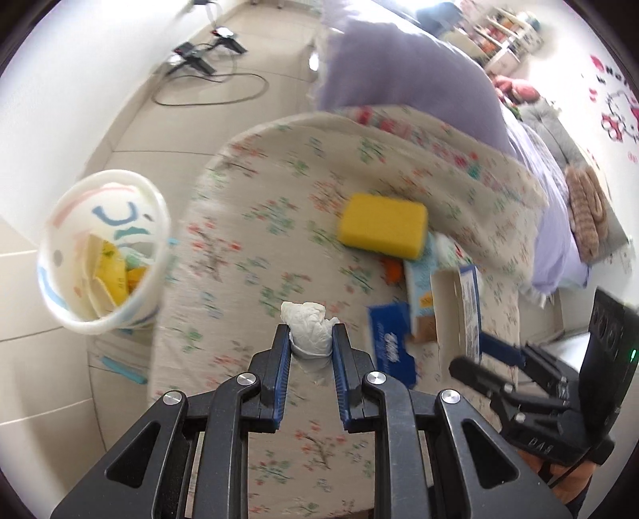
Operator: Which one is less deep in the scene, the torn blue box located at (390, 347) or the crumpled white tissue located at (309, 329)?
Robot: crumpled white tissue
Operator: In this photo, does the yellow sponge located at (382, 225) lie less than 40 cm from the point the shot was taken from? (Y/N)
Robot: Y
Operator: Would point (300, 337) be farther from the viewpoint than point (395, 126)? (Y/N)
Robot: N
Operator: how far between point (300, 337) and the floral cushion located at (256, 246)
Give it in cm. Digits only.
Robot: 14.8
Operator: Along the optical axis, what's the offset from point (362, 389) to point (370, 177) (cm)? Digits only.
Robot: 20.3
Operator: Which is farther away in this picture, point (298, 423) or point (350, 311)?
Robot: point (350, 311)
